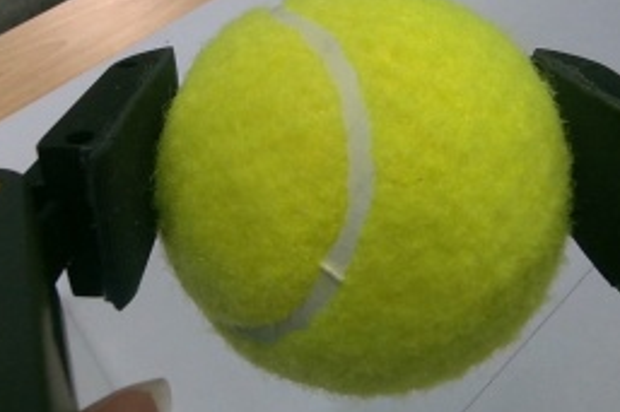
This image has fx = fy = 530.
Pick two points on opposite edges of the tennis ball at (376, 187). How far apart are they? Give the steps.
True size ≈ 6.8 cm
Edge pixels: (158, 187), (568, 187)
Size in the image = 568 - 158 = 410 px
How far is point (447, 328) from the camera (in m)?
0.075
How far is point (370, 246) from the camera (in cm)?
7.2
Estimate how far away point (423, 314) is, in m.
0.074
